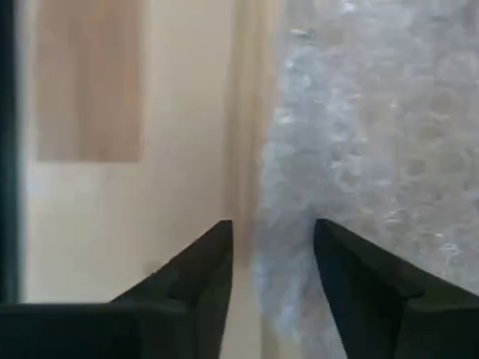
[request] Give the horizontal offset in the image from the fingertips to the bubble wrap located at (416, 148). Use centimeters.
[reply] Approximately 4.3 cm to the right.
